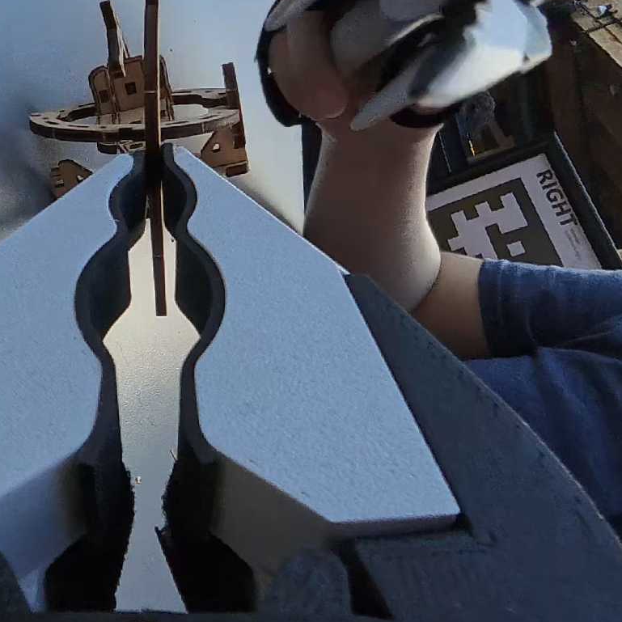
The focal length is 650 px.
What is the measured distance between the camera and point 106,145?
0.148 meters

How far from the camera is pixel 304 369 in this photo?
0.084m

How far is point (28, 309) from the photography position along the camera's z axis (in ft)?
0.277

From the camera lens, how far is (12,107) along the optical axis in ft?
0.506

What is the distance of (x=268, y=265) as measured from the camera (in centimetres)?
9.9

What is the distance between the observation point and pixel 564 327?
48.7 centimetres

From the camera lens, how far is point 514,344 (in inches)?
19.31
